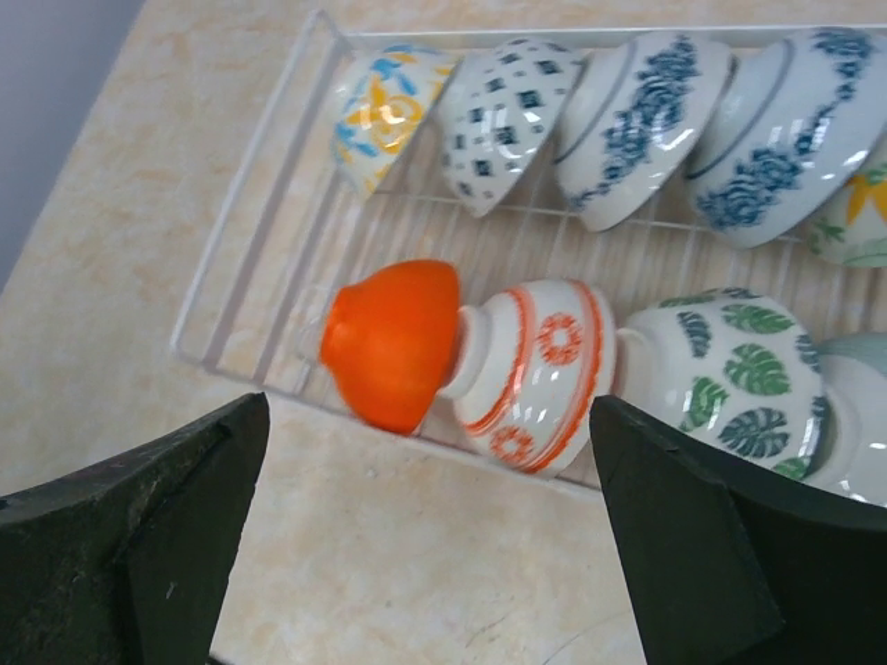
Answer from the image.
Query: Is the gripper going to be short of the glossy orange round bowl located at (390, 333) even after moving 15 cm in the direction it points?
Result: Nope.
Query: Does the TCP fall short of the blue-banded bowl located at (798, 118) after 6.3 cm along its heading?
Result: Yep.
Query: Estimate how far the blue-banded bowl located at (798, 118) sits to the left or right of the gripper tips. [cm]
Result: Right: 16.1 cm.
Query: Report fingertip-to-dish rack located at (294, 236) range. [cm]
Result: 38.4 cm.
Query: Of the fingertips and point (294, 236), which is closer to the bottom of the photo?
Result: The fingertips.
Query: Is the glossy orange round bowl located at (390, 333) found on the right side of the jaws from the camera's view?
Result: Nope.
